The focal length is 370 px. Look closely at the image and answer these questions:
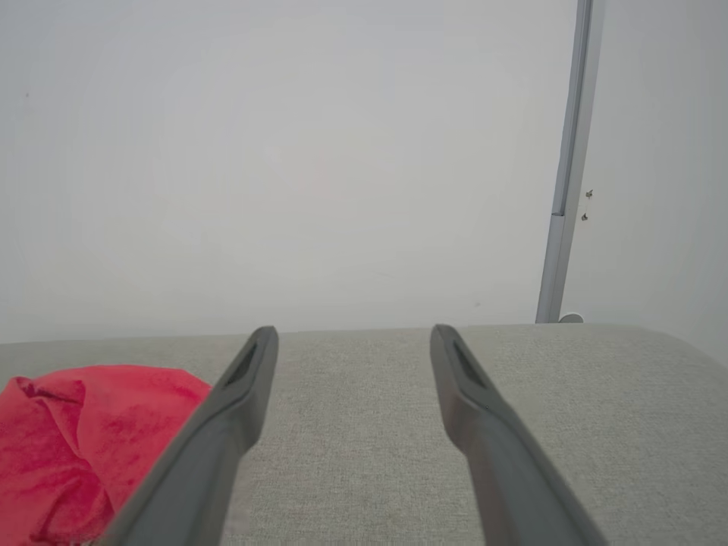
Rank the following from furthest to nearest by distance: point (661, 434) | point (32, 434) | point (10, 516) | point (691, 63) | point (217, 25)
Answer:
point (691, 63) > point (217, 25) > point (661, 434) > point (32, 434) > point (10, 516)

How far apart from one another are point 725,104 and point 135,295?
1008 mm

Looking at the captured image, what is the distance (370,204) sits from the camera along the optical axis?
0.585 meters

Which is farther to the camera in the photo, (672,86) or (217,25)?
(672,86)

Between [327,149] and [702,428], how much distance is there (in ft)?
1.676

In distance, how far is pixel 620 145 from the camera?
612mm

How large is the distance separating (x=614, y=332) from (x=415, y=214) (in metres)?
0.301

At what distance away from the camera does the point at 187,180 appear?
0.570 metres

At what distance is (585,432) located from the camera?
0.988ft

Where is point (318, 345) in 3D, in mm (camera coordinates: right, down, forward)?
(-54, 86, 447)

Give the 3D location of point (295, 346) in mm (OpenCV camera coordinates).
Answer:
(-82, 87, 445)

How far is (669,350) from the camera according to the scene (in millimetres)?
418

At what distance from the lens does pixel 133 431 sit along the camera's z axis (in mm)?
231

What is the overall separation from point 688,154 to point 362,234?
0.542 meters

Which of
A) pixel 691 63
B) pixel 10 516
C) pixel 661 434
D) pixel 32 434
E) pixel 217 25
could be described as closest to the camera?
pixel 10 516

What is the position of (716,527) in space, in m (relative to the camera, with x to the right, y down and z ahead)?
(0.212, 0.153, 0.226)

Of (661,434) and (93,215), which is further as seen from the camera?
(93,215)

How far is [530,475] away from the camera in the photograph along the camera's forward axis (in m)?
0.062

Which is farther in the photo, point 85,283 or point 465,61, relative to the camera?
point 85,283

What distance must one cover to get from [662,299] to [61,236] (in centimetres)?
106.6

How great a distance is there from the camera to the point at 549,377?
37.2cm

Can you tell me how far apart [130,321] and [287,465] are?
1.730 ft

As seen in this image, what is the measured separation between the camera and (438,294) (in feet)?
2.098
